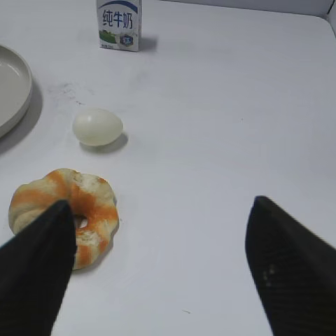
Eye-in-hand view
For alignment with the whitish egg at (99, 127), is a rightward move of the end effector required?
No.
Distance from the jaw tips to the whitish egg at (99, 127) along the approach axis, in centimetres? No need to be exact. Don't use digits.
Twenty-seven centimetres.
